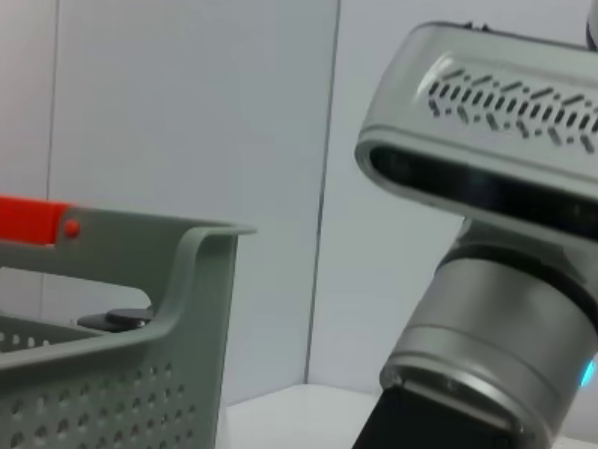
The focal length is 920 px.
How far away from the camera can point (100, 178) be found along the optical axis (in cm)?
65.9

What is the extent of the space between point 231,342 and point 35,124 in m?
0.307

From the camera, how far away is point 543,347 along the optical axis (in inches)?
11.77

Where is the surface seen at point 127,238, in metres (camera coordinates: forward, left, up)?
(0.451, 0.085, -0.007)

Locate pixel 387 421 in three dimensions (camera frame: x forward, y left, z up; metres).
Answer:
(0.298, -0.029, -0.064)

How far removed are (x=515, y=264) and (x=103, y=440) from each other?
0.503ft

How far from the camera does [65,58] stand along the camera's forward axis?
0.620 m

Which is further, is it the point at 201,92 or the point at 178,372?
the point at 201,92

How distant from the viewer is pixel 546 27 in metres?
0.836

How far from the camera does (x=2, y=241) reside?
19.07 inches

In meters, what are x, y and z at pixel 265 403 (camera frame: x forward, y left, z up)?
(0.857, 0.031, -0.168)

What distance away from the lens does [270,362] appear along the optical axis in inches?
35.05

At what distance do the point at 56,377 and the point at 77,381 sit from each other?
0.039ft

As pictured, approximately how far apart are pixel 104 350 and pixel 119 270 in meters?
0.162

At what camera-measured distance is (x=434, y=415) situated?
0.296 meters

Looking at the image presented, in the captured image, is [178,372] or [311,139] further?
[311,139]

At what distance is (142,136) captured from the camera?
0.692m

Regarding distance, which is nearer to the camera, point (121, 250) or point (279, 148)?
point (121, 250)

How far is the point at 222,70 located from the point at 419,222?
10.05 inches

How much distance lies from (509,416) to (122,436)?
0.439 ft

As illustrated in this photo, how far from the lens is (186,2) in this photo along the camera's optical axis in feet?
2.364

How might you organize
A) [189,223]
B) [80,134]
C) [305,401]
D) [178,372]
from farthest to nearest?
[305,401] → [80,134] → [189,223] → [178,372]

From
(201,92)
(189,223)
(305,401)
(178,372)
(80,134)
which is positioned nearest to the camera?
(178,372)
